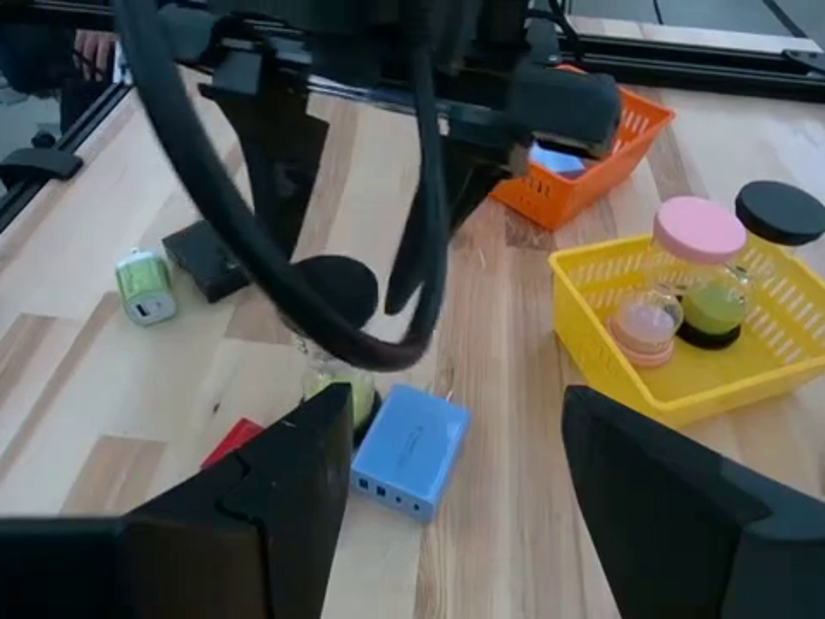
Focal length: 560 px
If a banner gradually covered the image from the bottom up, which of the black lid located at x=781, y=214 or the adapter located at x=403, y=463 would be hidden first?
the adapter
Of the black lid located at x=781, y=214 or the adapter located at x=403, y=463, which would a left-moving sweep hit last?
the adapter
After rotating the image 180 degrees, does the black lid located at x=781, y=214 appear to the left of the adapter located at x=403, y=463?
yes
